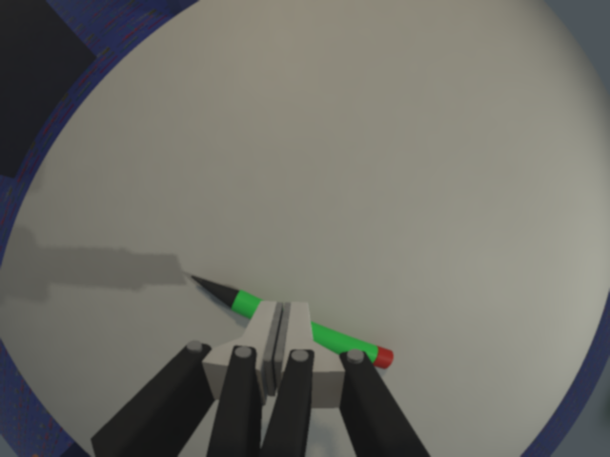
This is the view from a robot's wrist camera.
### how far sideways is the marker at (319, 332) from the tool tip
Give it in metres.
right: 0.017

### how far sideways is the point at (347, 338) from the tool tip
Give it in metres.
right: 0.035

### how far sideways is the point at (477, 33) from the tool tip
Give it in metres.
right: 0.235

### how far sideways is the point at (190, 81) from the tool tip
Give it in metres.
left: 0.086

### How far forward of the tool tip is the point at (347, 338), along the tool axis, in metres? Just the number.
0.042

### How much farther forward along the approach axis is the marker at (319, 332) than the fingertips, in metres? Just the number.
0.039

### gripper pushed 0.094 metres where it points... still short of the point at (477, 33)? (Y/N)
Y.

